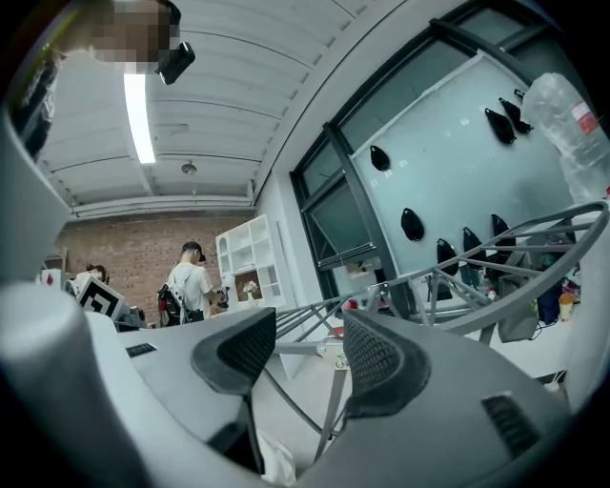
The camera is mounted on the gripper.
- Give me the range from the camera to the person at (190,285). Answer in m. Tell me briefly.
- I'd say 1.09 m.
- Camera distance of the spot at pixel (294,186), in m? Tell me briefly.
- It's 2.12 m away.
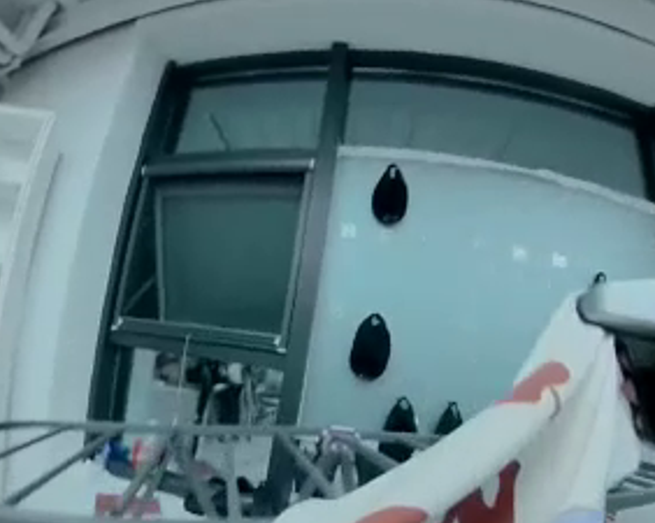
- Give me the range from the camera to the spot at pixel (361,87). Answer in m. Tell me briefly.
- I'd say 1.87 m.
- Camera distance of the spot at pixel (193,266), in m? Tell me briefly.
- It's 1.67 m away.
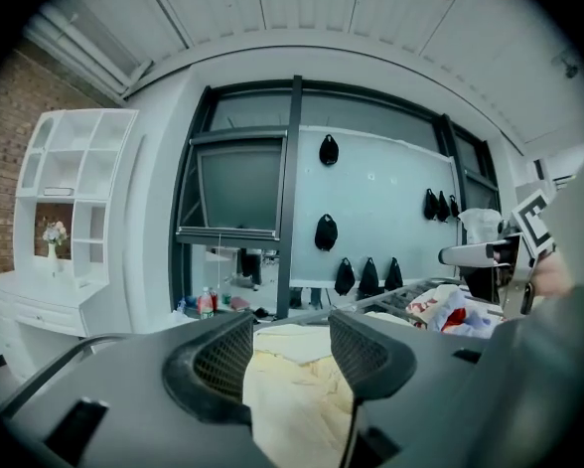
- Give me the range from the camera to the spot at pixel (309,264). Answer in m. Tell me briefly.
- I'd say 1.06 m.
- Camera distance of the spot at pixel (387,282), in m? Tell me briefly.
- It's 1.00 m away.
